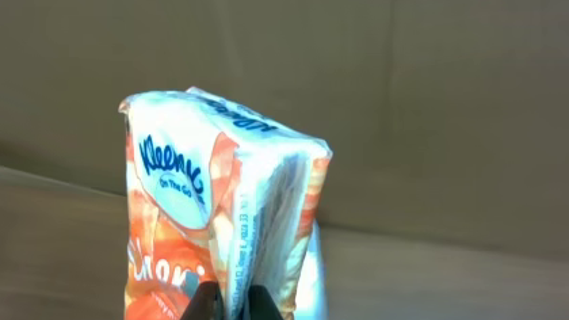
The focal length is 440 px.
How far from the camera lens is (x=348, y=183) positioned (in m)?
0.500

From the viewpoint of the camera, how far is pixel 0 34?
1.481 ft

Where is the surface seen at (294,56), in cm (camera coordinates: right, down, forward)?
(0.8, -9.0, 38.2)

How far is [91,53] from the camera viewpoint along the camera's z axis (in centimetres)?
44.1

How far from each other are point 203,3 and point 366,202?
11.47 inches

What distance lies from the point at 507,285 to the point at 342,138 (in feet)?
0.835

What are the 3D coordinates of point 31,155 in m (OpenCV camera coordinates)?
(-0.394, -0.007, 0.646)

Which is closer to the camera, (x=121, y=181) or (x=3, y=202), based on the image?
(x=121, y=181)

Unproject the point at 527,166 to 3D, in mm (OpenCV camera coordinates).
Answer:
(218, 5, 420)

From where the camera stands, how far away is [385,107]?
15.89 inches

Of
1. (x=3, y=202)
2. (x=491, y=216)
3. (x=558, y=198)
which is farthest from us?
(x=3, y=202)

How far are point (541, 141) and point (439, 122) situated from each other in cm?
8.3

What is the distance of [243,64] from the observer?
15.93 inches

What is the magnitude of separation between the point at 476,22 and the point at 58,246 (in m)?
0.620

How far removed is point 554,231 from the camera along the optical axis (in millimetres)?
483

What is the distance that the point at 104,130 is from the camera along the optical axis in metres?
0.547

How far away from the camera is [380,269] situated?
1.793 ft

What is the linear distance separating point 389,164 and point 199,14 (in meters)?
0.239

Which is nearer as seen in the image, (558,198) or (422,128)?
(422,128)

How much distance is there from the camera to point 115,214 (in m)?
0.662

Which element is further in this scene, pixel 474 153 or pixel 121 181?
pixel 121 181

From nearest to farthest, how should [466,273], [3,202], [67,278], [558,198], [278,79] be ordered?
[278,79]
[558,198]
[466,273]
[67,278]
[3,202]

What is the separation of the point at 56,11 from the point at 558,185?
506mm
